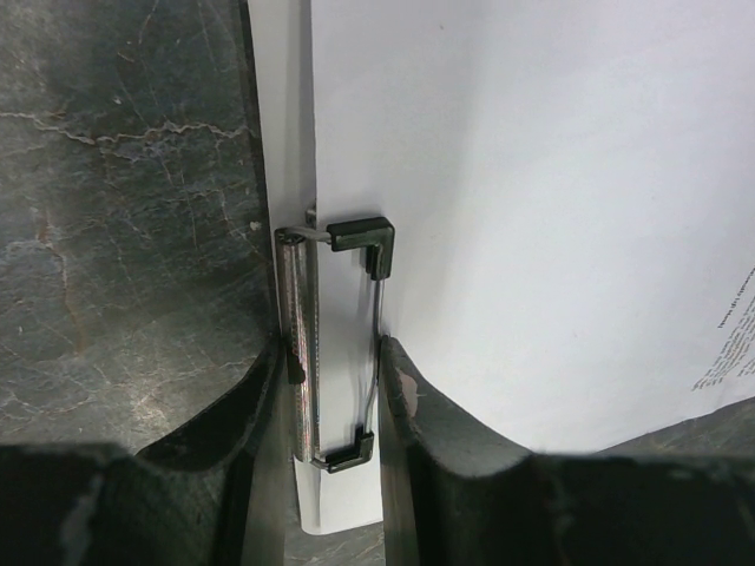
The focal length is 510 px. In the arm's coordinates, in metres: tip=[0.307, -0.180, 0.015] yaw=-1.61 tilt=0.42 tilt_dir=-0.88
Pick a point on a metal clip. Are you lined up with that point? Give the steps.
Metal clip: at (369, 232)
Spot straight below the gripper: (331, 339)
Error right in the picture ≈ 0.008 m
Error up in the picture ≈ 0.038 m
Picture right, in the arm's axes = (cos(yaw), sin(yaw)) = (cos(-1.61), sin(-1.61)) = (-0.039, -0.999)
Picture up, in the arm's axes = (-sin(yaw), cos(yaw)) = (0.999, -0.039)
Move = error right × picture right + error up × picture up = 0.008 × (-0.039, -0.999) + 0.038 × (0.999, -0.039) = (0.038, -0.009) m
Target = tip + move = (0.307, -0.180) + (0.038, -0.009) = (0.345, -0.189) m
Length of the move = √(0.038² + (-0.009)²) = 0.039 m
Lined up (within 0.02 m)? 0.039 ≥ 0.02, so no
